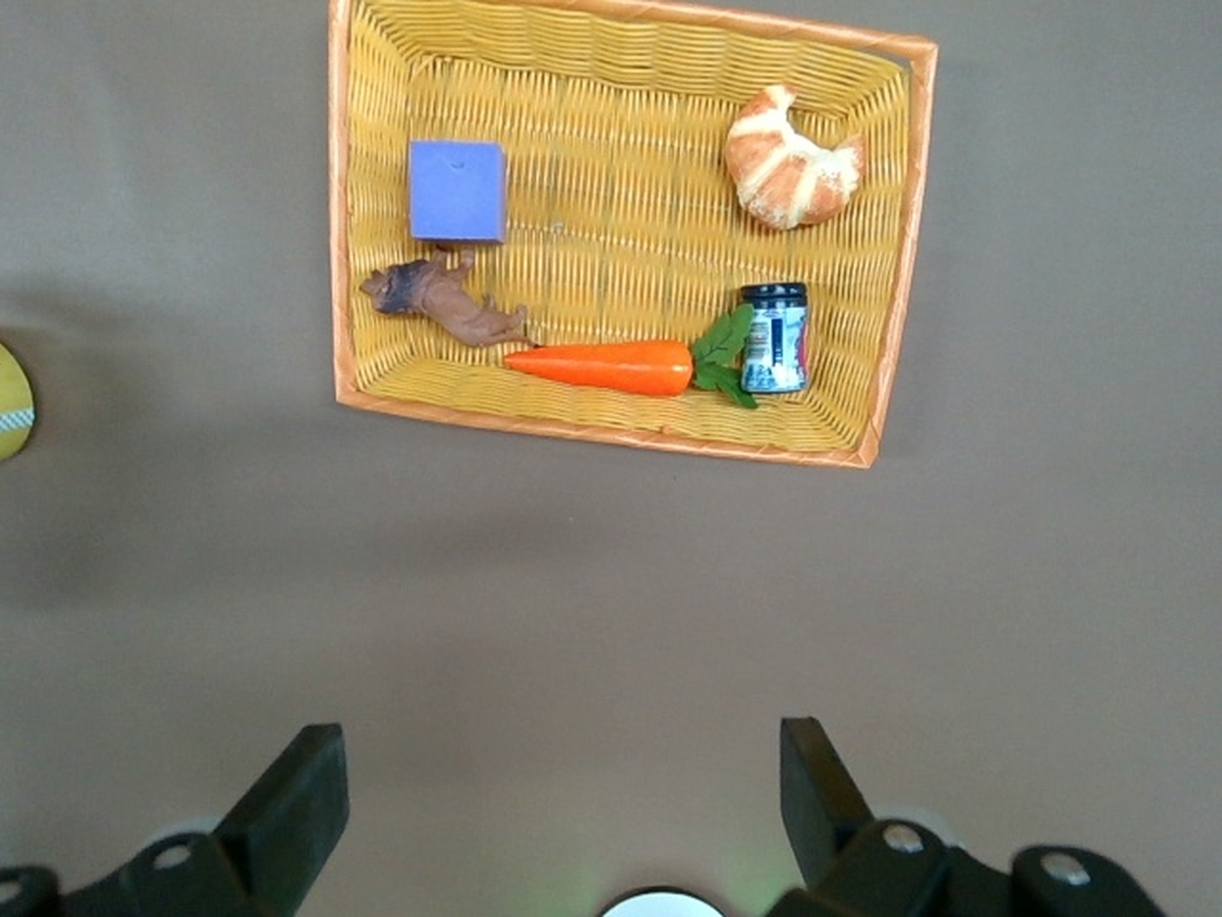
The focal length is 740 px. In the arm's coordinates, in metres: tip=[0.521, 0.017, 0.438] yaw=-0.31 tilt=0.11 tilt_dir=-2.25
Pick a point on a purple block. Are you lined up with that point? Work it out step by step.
Purple block: at (455, 180)
Where the gripper would land: (615, 429)
Gap right in the picture ~ -0.106 m
Gap up in the picture ~ 0.172 m
Picture right, in the arm's axes = (cos(yaw), sin(yaw)) = (cos(-0.31), sin(-0.31)) = (0.952, -0.305)
Picture up, in the arm's axes = (-sin(yaw), cos(yaw)) = (0.305, 0.952)
Move = gap right * picture right + gap up * picture up = -0.106 * (0.952, -0.305) + 0.172 * (0.305, 0.952) = (-0.048, 0.196) m
Goal = tip + move = (0.521, 0.017) + (-0.048, 0.196) = (0.473, 0.213) m
Distance to move = sqrt((-0.048)**2 + 0.196**2) = 0.202 m
Lined up (within 0.02 m)? 0.202 >= 0.02, so no
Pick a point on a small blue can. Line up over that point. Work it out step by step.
Small blue can: at (774, 362)
Where the gripper would land: (615, 429)
Gap right in the picture ~ 0.115 m
Gap up in the picture ~ 0.046 m
Picture right, in the arm's axes = (cos(yaw), sin(yaw)) = (cos(-0.31), sin(-0.31)) = (0.952, -0.305)
Picture up, in the arm's axes = (-sin(yaw), cos(yaw)) = (0.305, 0.952)
Move = gap right * picture right + gap up * picture up = 0.115 * (0.952, -0.305) + 0.046 * (0.305, 0.952) = (0.124, 0.009) m
Goal = tip + move = (0.521, 0.017) + (0.124, 0.009) = (0.645, 0.026) m
Distance to move = sqrt(0.124**2 + 0.009**2) = 0.124 m
Lined up before moving (within 0.02 m)? 0.124 >= 0.02, so no
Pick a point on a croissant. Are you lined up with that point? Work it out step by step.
Croissant: at (791, 180)
Where the gripper would land: (615, 429)
Gap right in the picture ~ 0.123 m
Gap up in the picture ~ 0.172 m
Picture right, in the arm's axes = (cos(yaw), sin(yaw)) = (cos(-0.31), sin(-0.31)) = (0.952, -0.305)
Picture up, in the arm's axes = (-sin(yaw), cos(yaw)) = (0.305, 0.952)
Move = gap right * picture right + gap up * picture up = 0.123 * (0.952, -0.305) + 0.172 * (0.305, 0.952) = (0.170, 0.126) m
Goal = tip + move = (0.521, 0.017) + (0.170, 0.126) = (0.691, 0.143) m
Distance to move = sqrt(0.170**2 + 0.126**2) = 0.212 m
Lined up (within 0.02 m)? 0.212 >= 0.02, so no
